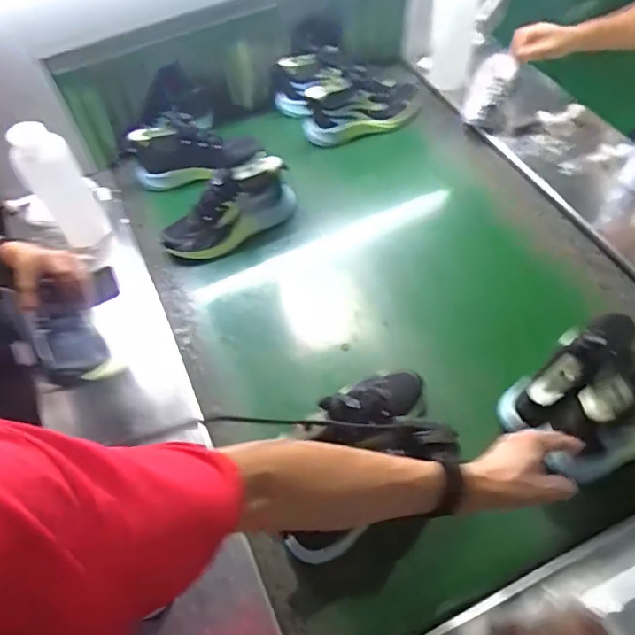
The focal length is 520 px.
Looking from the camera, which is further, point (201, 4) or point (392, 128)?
point (392, 128)

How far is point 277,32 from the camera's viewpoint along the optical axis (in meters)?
1.136

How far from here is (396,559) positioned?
73.0 centimetres

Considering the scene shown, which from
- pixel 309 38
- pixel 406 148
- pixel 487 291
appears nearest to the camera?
pixel 406 148

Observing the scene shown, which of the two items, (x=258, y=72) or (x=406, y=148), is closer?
(x=406, y=148)

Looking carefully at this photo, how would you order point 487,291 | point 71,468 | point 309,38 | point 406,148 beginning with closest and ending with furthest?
point 71,468, point 406,148, point 309,38, point 487,291

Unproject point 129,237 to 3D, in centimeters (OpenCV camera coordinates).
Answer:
(-39.3, -16.7, 108.8)

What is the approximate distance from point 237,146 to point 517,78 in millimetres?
627

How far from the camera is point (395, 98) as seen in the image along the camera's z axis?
1.166 meters

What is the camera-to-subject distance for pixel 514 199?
110.3 cm

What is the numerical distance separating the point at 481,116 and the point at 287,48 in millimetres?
453

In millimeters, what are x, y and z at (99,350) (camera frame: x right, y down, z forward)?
(-306, 46, 728)

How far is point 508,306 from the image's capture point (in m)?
1.271

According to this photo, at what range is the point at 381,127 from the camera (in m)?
1.205

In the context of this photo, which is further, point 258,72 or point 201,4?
point 258,72

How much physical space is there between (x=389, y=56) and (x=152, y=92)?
1.843ft

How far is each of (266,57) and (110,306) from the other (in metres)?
0.655

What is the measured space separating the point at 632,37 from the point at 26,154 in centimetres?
123.0

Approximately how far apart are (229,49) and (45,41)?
50.4 centimetres

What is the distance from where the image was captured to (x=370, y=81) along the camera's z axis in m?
1.129

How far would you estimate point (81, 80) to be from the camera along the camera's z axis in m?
1.101

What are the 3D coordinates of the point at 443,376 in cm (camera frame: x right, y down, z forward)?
(34.4, 16.2, 144.5)

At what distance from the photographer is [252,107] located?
1.281m
